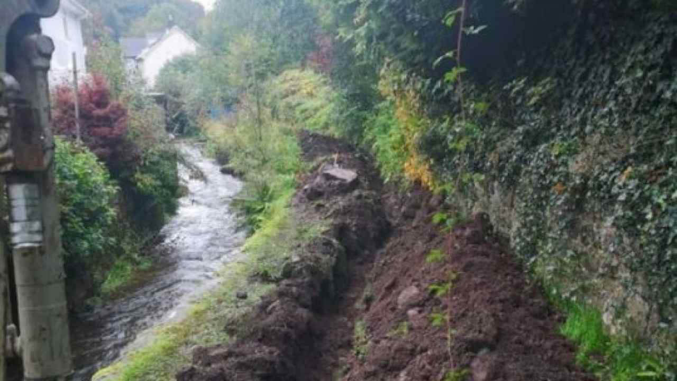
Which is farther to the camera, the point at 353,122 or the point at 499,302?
the point at 353,122

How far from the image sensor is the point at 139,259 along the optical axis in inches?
485

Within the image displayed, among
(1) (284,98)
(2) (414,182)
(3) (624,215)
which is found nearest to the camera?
(3) (624,215)

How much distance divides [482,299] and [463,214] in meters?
2.48

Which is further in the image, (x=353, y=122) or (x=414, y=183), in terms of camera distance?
(x=353, y=122)

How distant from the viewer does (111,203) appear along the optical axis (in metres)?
12.3

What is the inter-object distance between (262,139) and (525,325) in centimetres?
1240

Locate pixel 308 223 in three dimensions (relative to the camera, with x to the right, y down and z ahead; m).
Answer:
(-0.54, 0.57, 10.13)

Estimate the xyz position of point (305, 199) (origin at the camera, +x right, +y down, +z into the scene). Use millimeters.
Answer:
(-678, 182, 11953)

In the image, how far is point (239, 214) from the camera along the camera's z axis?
52.5 ft

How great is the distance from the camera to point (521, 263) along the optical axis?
6.03 meters

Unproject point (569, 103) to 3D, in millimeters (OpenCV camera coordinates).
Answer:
(2084, -781, 5176)

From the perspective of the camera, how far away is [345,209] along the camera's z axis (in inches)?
405

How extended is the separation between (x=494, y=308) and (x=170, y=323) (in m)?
3.57

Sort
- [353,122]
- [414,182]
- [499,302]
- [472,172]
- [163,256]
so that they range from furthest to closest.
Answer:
[353,122] → [163,256] → [414,182] → [472,172] → [499,302]

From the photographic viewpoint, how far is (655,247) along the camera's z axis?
12.2ft

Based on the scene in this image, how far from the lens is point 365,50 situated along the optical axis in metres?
9.06

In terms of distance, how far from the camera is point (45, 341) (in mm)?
2492

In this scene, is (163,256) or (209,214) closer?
(163,256)

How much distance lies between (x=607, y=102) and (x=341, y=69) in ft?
35.9

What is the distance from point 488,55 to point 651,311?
400 cm

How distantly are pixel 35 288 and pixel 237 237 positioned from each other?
11544mm

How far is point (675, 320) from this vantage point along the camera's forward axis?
11.8 ft
